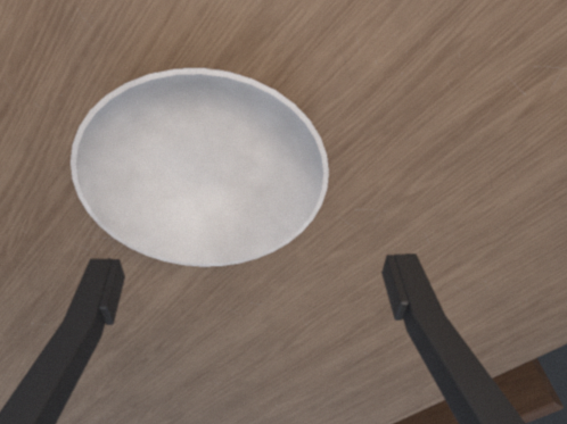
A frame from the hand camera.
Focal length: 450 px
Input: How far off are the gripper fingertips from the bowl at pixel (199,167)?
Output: Something like 17.5 centimeters.
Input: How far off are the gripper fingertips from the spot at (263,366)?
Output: Something like 39.6 centimeters.
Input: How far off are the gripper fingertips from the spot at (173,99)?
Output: Something like 16.0 centimeters.
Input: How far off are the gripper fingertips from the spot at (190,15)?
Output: Something like 16.2 centimeters.
